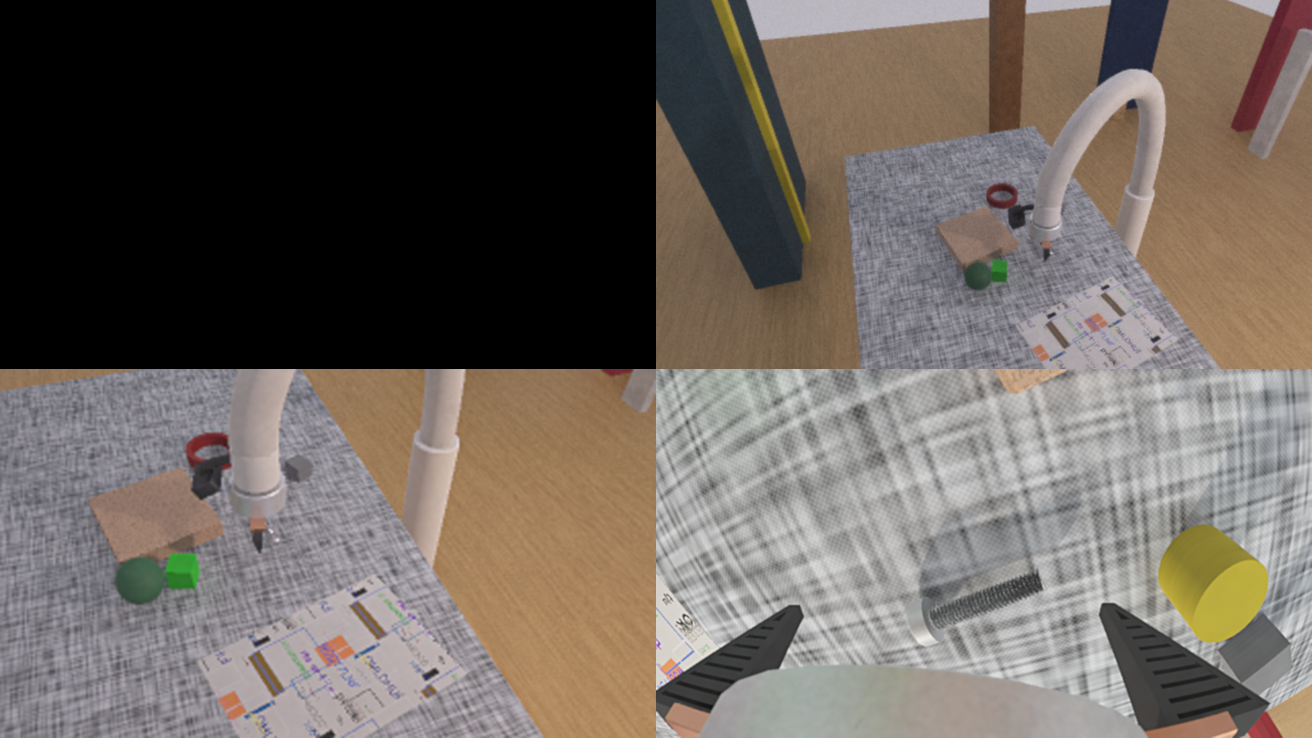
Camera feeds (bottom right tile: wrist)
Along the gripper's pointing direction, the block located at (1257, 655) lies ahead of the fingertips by 11 mm.
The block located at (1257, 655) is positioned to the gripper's right.
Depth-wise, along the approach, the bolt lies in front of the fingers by 18 mm.
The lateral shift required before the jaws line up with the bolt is 7 mm right.
